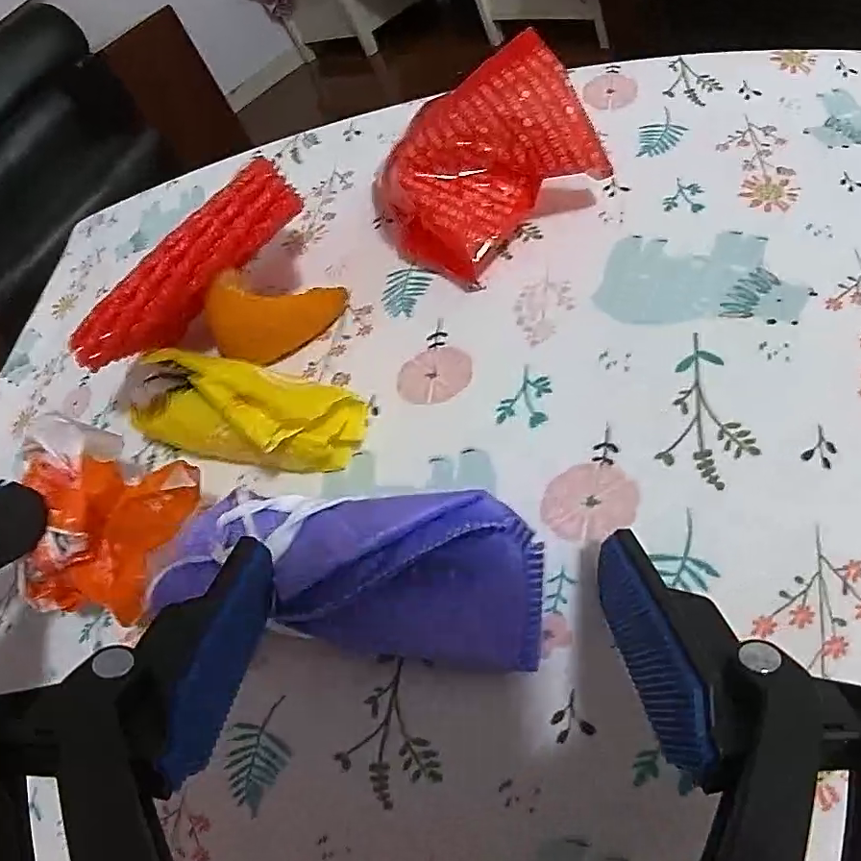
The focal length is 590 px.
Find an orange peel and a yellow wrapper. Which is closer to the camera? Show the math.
Orange peel: at (273, 319), depth ≈ 18.6 cm
Yellow wrapper: at (263, 415), depth ≈ 15.2 cm
Depths: 15.2 < 18.6
Answer: yellow wrapper
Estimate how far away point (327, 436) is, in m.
0.15
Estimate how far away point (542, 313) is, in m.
0.17
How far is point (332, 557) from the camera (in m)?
0.12
